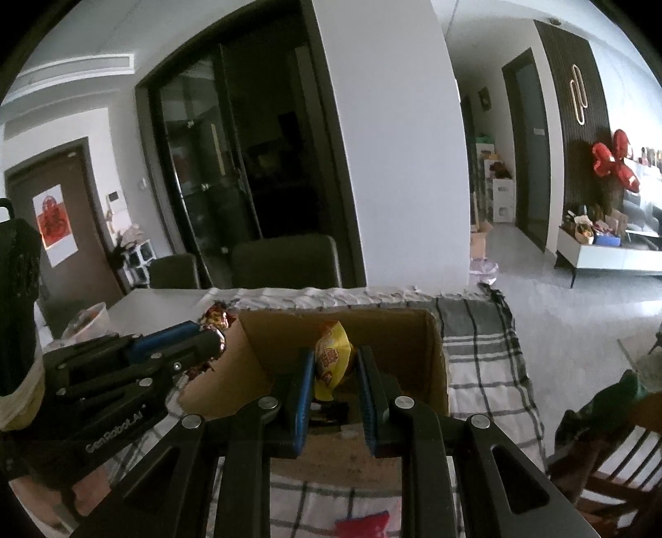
distance camera to the surface at column 494, row 299 (m):
0.4
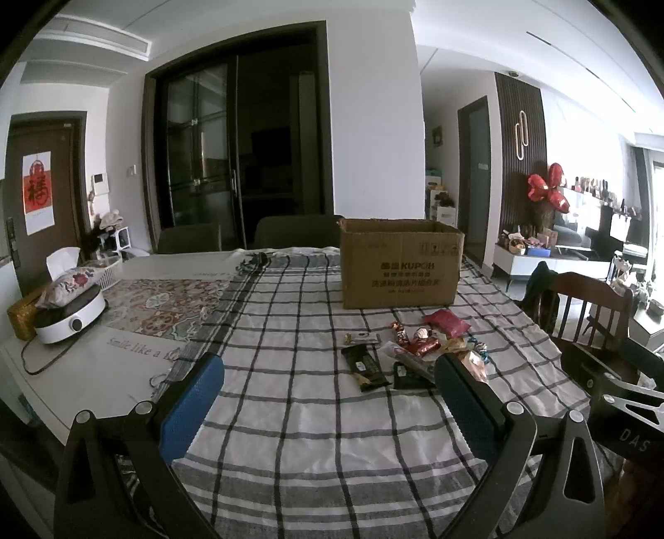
distance camera to the surface at column 262, row 92 (m):
1.4
